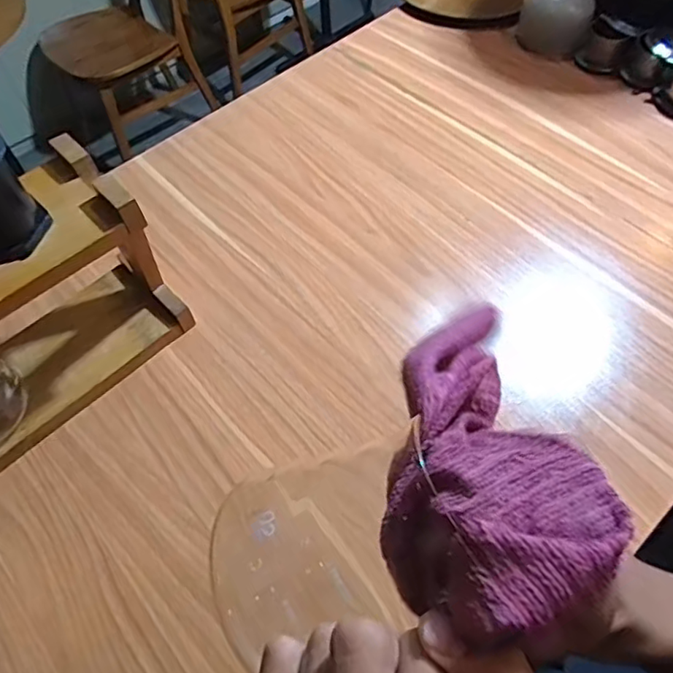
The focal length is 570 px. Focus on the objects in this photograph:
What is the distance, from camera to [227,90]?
2.451m

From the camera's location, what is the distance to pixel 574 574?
183 millimetres

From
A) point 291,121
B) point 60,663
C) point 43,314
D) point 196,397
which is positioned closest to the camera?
point 60,663

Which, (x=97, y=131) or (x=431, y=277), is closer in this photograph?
(x=431, y=277)

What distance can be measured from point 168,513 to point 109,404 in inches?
5.79

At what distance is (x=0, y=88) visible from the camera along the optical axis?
2098mm

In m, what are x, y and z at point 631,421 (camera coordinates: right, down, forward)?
(0.306, 0.088, 0.593)

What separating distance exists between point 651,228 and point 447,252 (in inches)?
10.45

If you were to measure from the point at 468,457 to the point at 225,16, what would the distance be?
2333mm

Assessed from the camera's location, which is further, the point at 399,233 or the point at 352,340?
the point at 399,233

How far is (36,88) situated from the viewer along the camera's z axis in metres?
2.196

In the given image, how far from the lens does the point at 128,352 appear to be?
0.636 meters

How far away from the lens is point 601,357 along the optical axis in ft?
2.073

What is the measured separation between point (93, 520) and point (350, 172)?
1.791ft

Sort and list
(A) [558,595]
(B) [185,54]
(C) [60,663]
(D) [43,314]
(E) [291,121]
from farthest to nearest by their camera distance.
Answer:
(B) [185,54], (E) [291,121], (D) [43,314], (C) [60,663], (A) [558,595]

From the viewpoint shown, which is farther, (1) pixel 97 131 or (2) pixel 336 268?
(1) pixel 97 131

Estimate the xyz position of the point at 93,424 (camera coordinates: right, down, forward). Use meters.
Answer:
(-0.265, 0.096, 0.617)

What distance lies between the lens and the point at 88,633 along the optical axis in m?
0.513

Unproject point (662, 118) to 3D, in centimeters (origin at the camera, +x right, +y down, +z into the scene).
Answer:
(48.6, -32.6, 84.3)

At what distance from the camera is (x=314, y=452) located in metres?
0.594

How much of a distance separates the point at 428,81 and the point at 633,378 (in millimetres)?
561

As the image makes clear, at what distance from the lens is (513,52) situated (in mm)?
928

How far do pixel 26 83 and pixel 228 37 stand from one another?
2.617 ft
